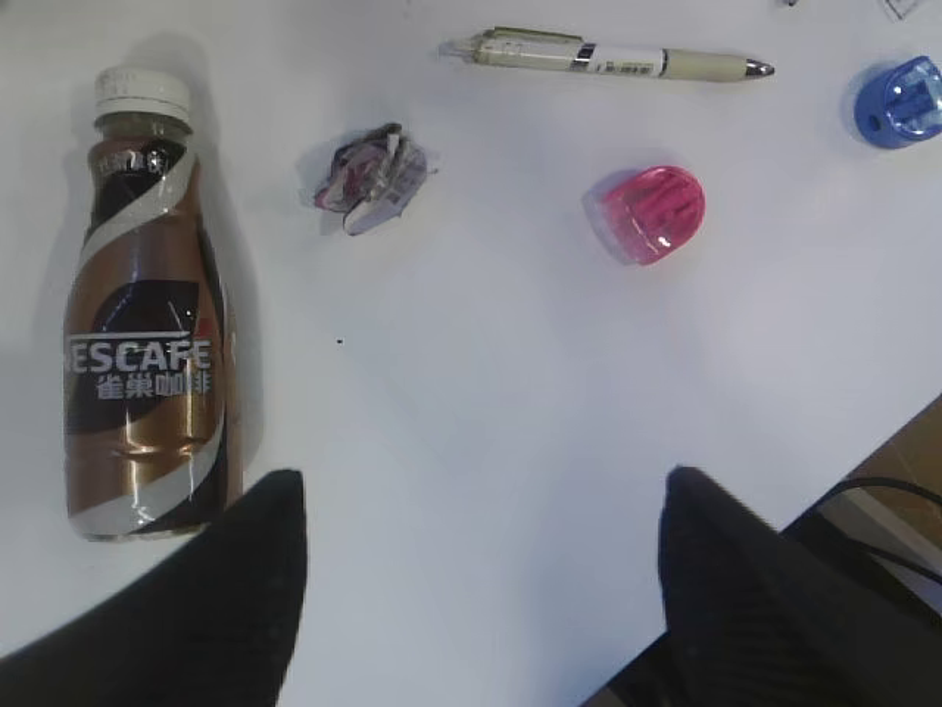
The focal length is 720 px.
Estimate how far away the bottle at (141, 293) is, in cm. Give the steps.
Actual size ≈ 16.2 cm
Opposite edges: (127, 69), (157, 533)
Size in the image = sqrt((157 - 127)^2 + (533 - 69)^2) = 465 px
Distance from the camera = focal length * actual size / size in the image = 720 * 16.2 / 465 = 25.1 cm
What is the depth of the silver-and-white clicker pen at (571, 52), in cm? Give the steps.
Actual size ≈ 14.8 cm
Opposite edges: (450, 43), (772, 67)
Size in the image = sqrt((772 - 450)^2 + (67 - 43)^2) = 323 px
Distance from the camera = focal length * actual size / size in the image = 720 * 14.8 / 323 = 33.0 cm
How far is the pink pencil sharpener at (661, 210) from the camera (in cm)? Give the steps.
Actual size ≈ 4.8 cm
Opposite edges: (598, 234), (703, 196)
Size in the image = sqrt((703 - 598)^2 + (234 - 196)^2) = 112 px
Distance from the camera = focal length * actual size / size in the image = 720 * 4.8 / 112 = 30.9 cm
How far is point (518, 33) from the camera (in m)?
0.315
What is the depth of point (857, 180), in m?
0.349
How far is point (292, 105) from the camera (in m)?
0.306
